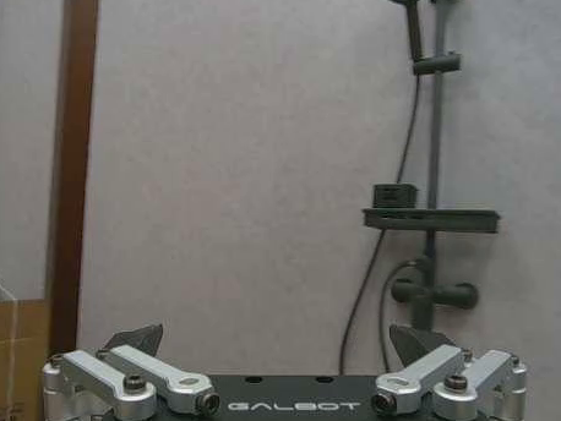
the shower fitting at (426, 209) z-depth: 1.02 m
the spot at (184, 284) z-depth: 1.42 m
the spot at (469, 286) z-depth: 1.07 m
